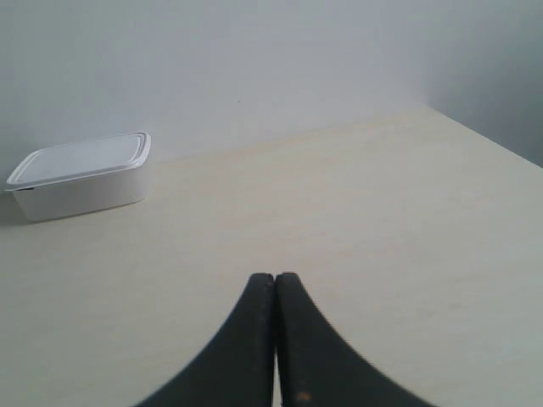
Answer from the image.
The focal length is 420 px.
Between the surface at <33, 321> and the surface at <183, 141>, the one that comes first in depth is the surface at <33, 321>.
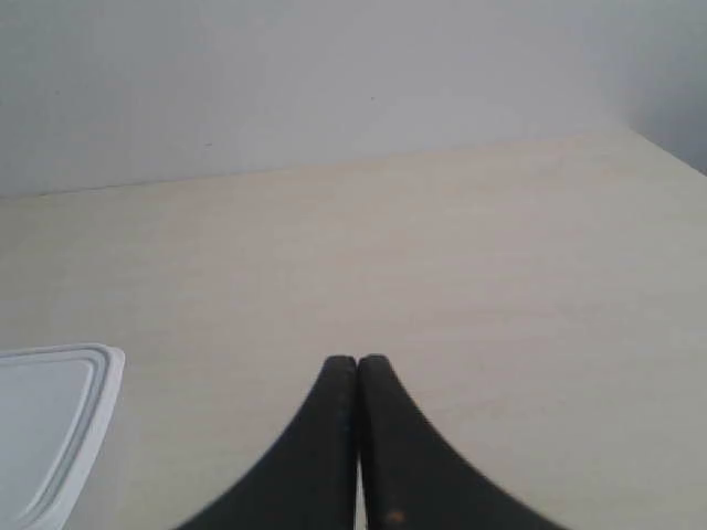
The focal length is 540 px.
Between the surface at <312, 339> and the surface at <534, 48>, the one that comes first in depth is the surface at <312, 339>.
